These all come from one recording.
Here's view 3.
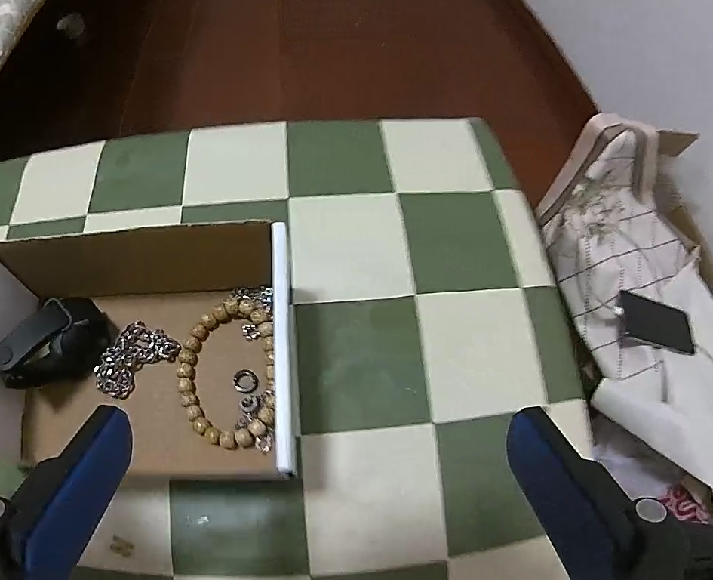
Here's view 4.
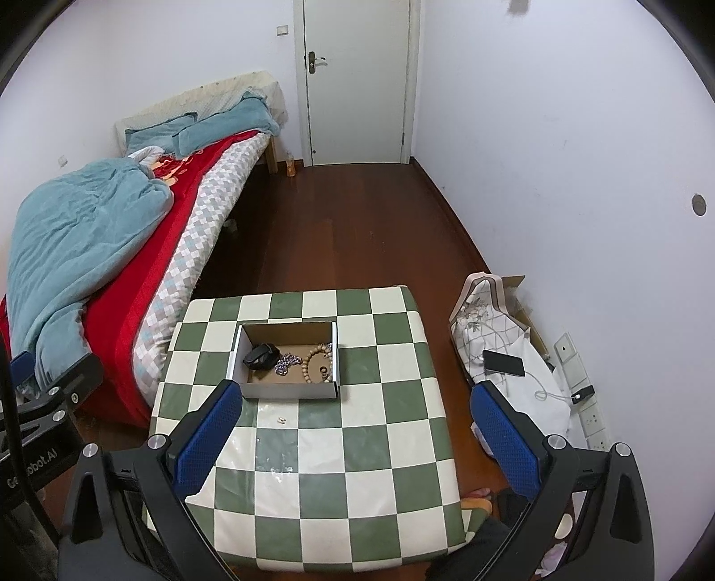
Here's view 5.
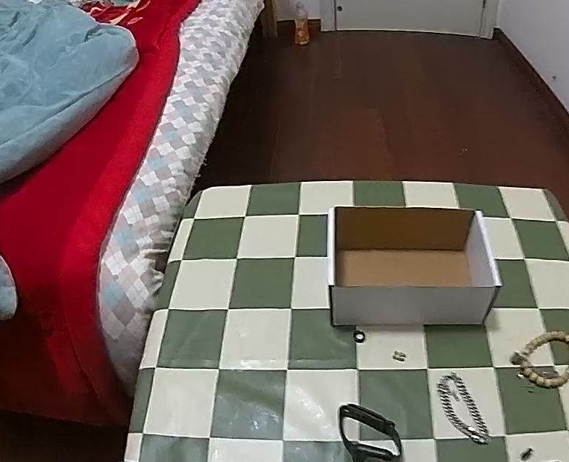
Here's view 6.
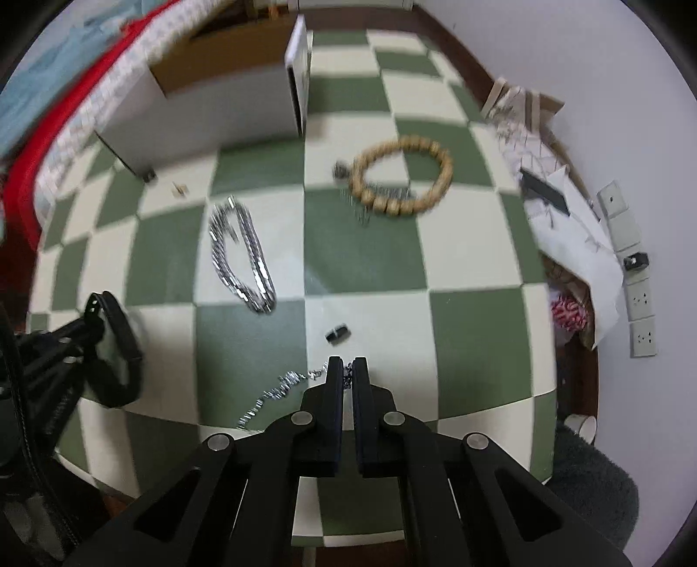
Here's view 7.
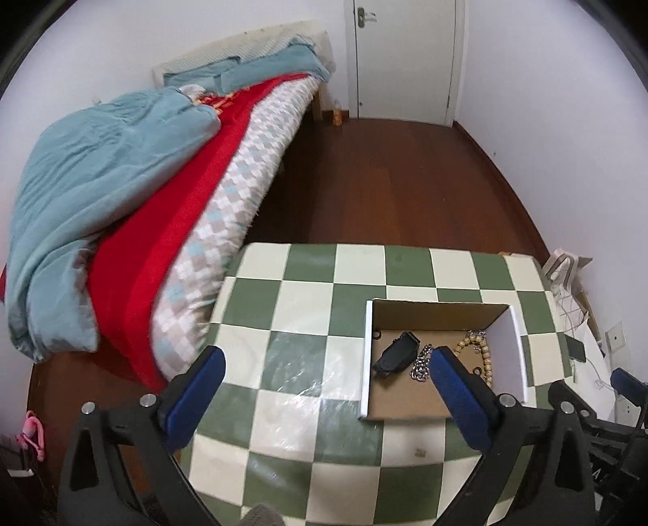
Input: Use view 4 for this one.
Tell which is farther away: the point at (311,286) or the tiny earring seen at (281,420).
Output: point at (311,286)
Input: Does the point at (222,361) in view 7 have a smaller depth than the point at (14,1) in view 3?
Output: yep
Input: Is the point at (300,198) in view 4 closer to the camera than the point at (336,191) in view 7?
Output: nope
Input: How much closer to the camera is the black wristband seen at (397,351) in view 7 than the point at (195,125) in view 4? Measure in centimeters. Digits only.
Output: 123.8
